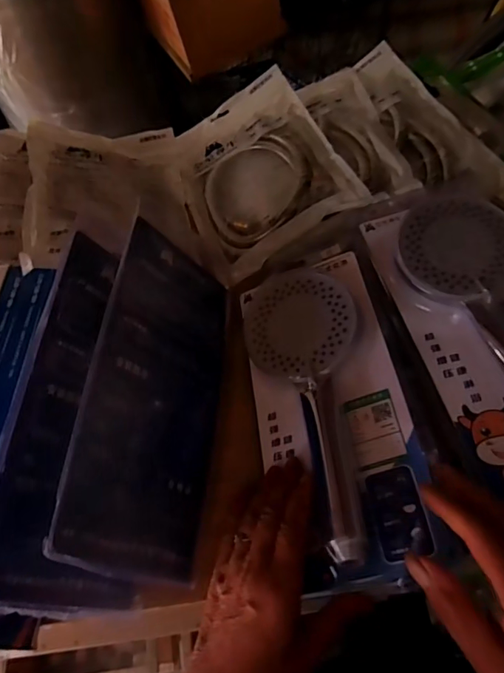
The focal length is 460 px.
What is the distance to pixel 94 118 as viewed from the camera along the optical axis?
1.765 metres

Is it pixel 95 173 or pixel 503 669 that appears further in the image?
pixel 95 173

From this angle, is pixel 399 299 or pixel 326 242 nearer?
pixel 399 299

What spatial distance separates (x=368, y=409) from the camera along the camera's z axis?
37.3cm

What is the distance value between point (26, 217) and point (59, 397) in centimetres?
24.9

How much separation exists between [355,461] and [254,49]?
1564mm

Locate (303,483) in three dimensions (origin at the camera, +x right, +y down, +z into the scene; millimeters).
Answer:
(38, 110, 340)

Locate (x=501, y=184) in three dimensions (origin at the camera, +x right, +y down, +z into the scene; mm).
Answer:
(261, -159, 477)

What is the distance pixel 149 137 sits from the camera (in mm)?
658

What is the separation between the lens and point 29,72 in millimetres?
1574

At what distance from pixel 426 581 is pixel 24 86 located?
191.9cm

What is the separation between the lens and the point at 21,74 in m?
1.575

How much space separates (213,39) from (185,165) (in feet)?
3.475

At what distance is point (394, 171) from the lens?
1.682ft

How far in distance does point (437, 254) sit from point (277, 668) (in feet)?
1.098

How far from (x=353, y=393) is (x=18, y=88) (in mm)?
1784

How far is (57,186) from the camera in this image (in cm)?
52.4

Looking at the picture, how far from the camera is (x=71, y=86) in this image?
1662mm

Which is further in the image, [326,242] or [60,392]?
[326,242]

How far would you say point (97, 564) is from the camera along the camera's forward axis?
0.932 ft

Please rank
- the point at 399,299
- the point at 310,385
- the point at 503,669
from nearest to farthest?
the point at 503,669 < the point at 310,385 < the point at 399,299

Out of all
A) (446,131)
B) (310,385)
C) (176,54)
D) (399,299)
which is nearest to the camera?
(310,385)

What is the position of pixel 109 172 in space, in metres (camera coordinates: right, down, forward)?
(-0.182, -0.208, 0.579)
